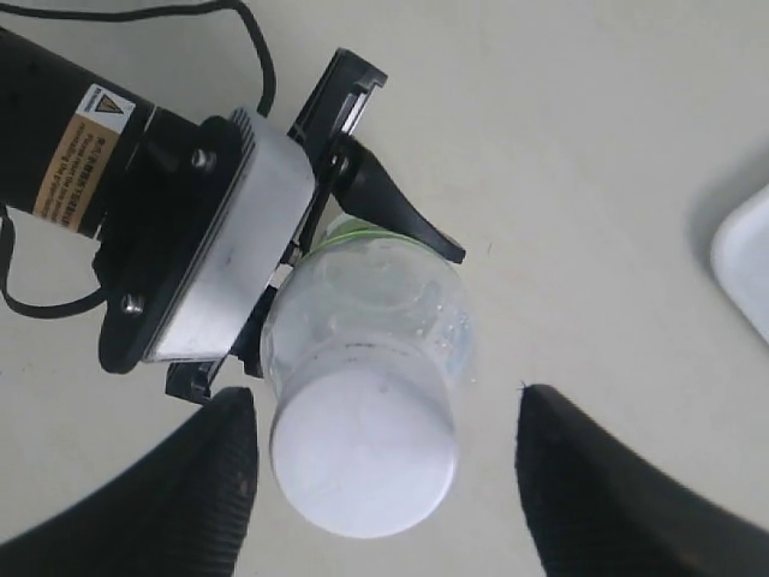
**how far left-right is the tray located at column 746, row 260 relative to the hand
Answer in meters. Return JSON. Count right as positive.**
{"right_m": 0.210}

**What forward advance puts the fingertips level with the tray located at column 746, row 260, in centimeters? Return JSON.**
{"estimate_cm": 21.9}

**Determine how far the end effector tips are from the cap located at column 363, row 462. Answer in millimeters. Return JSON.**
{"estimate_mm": 8}

